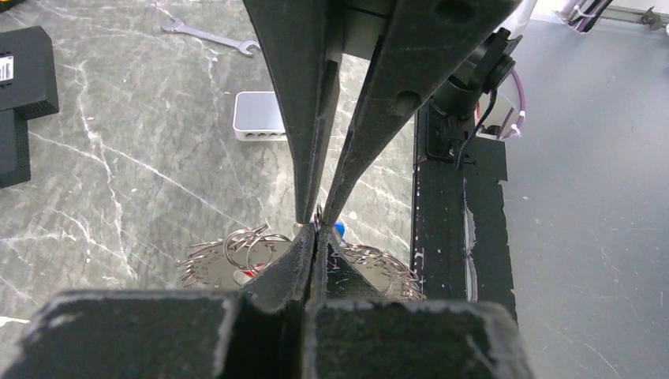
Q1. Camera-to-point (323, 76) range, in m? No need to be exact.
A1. 0.10 metres

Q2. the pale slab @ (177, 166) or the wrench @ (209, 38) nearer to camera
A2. the pale slab

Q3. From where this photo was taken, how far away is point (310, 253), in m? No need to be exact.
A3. 0.11 metres

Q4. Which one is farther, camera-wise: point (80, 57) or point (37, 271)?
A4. point (80, 57)

